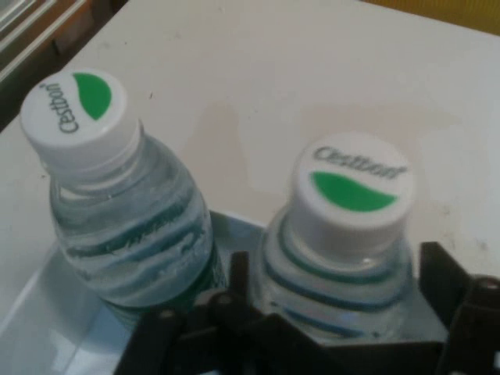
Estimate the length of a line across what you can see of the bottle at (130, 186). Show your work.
True size ≈ 5.2 cm
Opposite edges: (54, 225), (180, 162)
Apparent size = √((180 − 54)² + (225 − 162)²) = 141 px
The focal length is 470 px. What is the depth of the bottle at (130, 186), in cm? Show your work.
Distance from the camera = focal length × true size ÷ apparent size = 470 × 5.2 ÷ 141 = 17.3 cm
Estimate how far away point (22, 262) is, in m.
0.325
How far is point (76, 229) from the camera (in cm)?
16.8
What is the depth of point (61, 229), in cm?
17.3
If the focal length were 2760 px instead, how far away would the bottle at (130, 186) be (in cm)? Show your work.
Distance from the camera = focal length × true size ÷ apparent size = 2760 × 5.2 ÷ 141 = 101.8 cm
